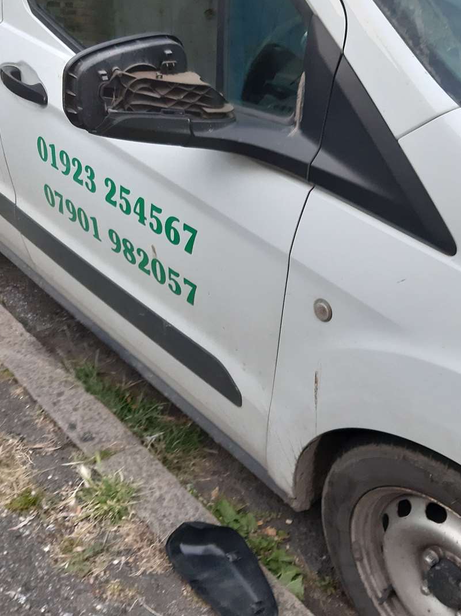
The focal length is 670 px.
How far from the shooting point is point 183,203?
5.58 ft

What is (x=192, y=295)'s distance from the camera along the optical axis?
180cm

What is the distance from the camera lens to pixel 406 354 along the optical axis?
1293mm

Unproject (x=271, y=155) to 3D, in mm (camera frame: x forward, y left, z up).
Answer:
(1444, -89, 328)

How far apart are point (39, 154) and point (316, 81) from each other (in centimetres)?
121

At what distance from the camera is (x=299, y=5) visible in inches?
53.1

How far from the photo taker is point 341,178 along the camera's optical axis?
1.34 m

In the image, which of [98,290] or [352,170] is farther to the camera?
[98,290]

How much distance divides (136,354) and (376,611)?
3.51 ft

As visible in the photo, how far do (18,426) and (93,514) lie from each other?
542 mm

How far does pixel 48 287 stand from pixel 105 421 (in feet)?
2.15

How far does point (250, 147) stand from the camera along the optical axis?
4.80 feet

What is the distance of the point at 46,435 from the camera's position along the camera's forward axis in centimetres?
241

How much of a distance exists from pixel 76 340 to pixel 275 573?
1.46 m

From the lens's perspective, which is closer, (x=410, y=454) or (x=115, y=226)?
(x=410, y=454)

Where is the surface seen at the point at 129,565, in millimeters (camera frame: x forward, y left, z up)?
(1968, 290, -735)

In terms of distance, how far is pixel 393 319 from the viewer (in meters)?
1.30

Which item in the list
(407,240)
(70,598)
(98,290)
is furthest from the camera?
(98,290)

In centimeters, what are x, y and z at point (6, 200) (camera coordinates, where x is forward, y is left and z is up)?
(262, 87, 42)

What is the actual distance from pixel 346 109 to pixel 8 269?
267 centimetres

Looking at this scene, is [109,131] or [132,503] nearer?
[109,131]

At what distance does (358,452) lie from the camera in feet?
5.03

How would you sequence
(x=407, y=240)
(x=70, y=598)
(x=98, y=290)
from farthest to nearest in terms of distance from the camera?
(x=98, y=290) > (x=70, y=598) > (x=407, y=240)
